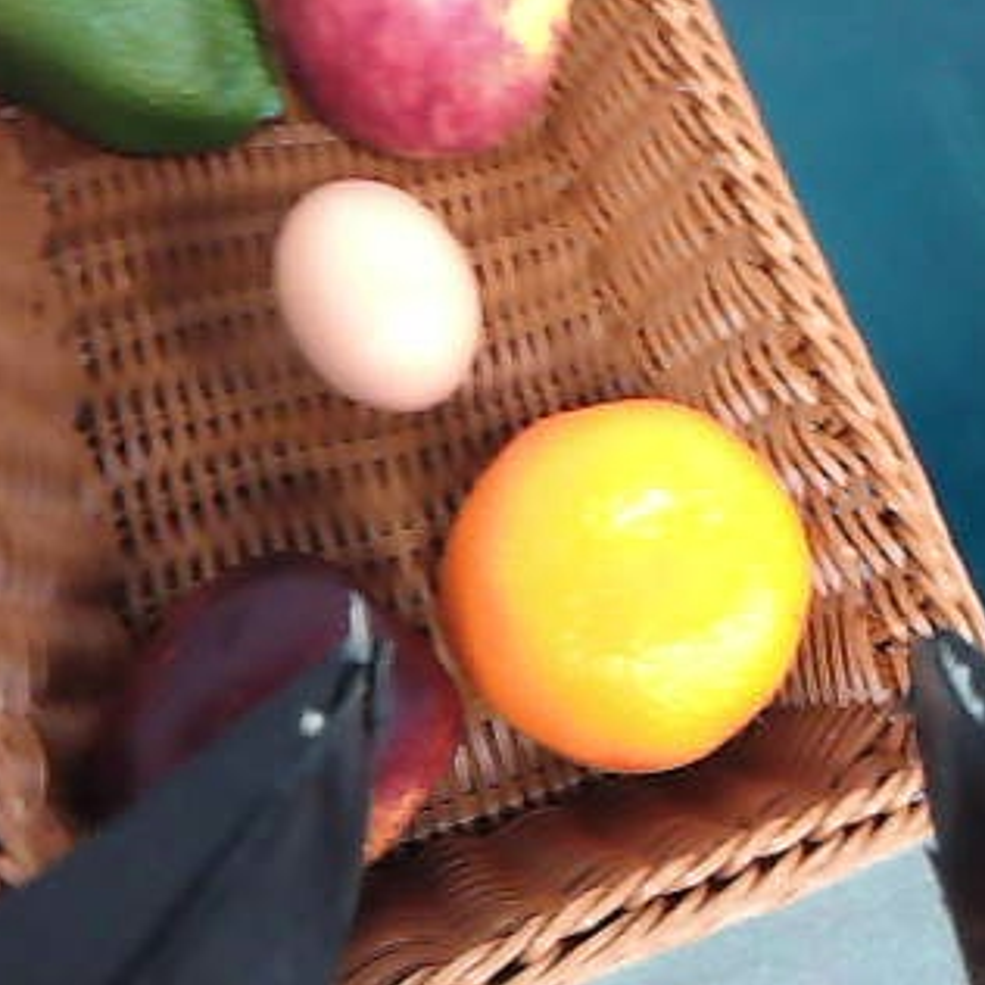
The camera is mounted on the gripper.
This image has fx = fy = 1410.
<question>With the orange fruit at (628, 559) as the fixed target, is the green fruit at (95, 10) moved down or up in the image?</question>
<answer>down</answer>
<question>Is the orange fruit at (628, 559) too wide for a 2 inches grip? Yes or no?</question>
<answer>yes</answer>
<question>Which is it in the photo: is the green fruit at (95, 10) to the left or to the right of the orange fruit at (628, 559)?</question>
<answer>left</answer>
